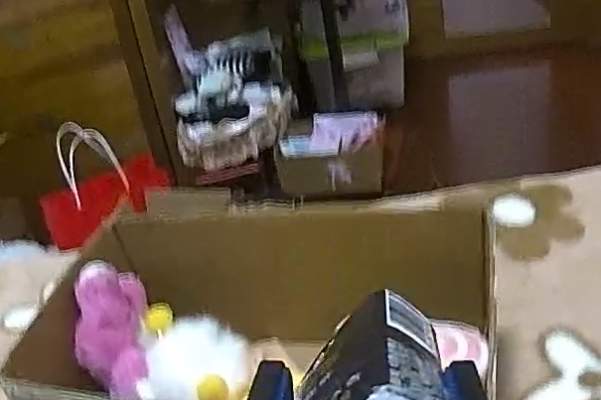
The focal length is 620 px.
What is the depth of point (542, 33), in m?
2.072
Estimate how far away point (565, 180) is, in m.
0.525
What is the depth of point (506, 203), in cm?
50.4
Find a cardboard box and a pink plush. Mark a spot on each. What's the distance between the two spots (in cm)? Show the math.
Cardboard box: at (305, 176), depth ≈ 134.8 cm
Pink plush: at (111, 301), depth ≈ 32.4 cm
Gap across the image ≈ 14.8 cm
Depth gap = 134.8 − 32.4 = 102.4 cm
Distance = √(gap across the image² + depth gap²) = √(14.8² + 102.4²) = 103.5 cm
